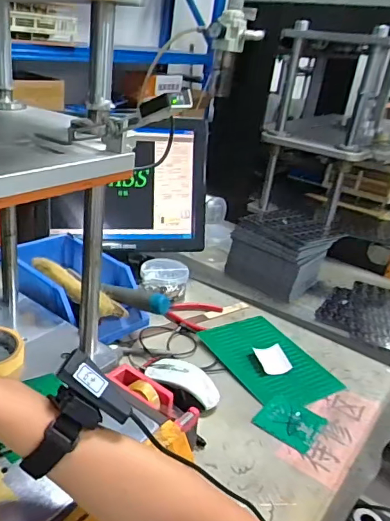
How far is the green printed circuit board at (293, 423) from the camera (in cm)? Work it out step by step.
Endpoints: (262, 406), (315, 439)
True span: about 9.0 cm
Span in pixels = sqrt((315 - 262)^2 + (439 - 406)^2) = 62 px
Focal length: about 470 px
Distance = focal length * true span / span in pixels = 470 * 9.0 / 62 = 68.2 cm
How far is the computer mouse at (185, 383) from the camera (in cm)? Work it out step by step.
Endpoints: (152, 363), (218, 404)
True span: about 11.5 cm
Span in pixels = sqrt((218 - 152)^2 + (404 - 363)^2) = 78 px
Distance = focal length * true span / span in pixels = 470 * 11.5 / 78 = 69.3 cm
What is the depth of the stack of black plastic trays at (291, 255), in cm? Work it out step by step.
Endpoints: (233, 229), (318, 276)
True span: about 22.1 cm
Span in pixels = sqrt((318 - 233)^2 + (276 - 229)^2) = 97 px
Distance = focal length * true span / span in pixels = 470 * 22.1 / 97 = 107.1 cm
